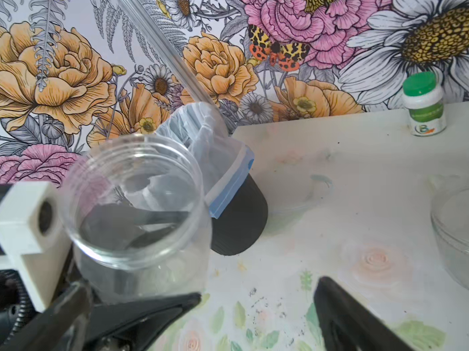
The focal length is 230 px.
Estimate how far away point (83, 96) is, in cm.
64.1
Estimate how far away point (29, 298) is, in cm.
15.1
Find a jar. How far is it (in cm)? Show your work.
Pixel: (422, 97)
Edge pixels: (420, 72), (426, 135)
Span in pixels = √((426 − 420)² + (135 − 72)²) = 63 px
Real span ≈ 10.6 cm
Depth = focal length × real span ÷ span in pixels = 230 × 10.6 ÷ 63 = 38.7 cm
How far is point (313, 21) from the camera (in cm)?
45.9
